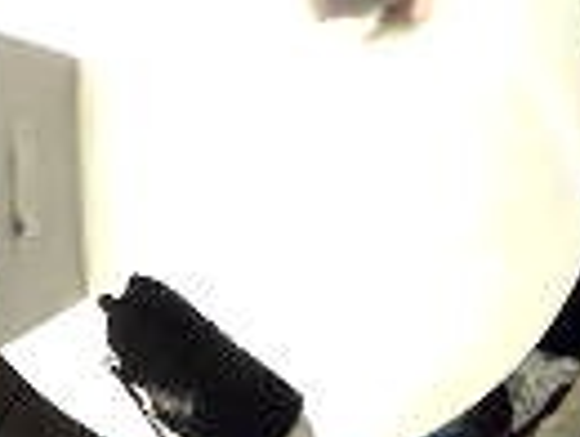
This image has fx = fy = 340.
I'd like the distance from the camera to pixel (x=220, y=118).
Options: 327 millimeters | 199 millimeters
327 millimeters
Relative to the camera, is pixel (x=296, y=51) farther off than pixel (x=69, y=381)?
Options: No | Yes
No
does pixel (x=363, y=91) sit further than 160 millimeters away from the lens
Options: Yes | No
Yes
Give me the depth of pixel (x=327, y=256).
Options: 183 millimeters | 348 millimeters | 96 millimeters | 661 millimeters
348 millimeters
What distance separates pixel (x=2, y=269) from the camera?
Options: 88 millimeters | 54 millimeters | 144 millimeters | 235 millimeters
235 millimeters
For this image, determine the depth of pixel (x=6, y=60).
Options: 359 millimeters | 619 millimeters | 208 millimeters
208 millimeters
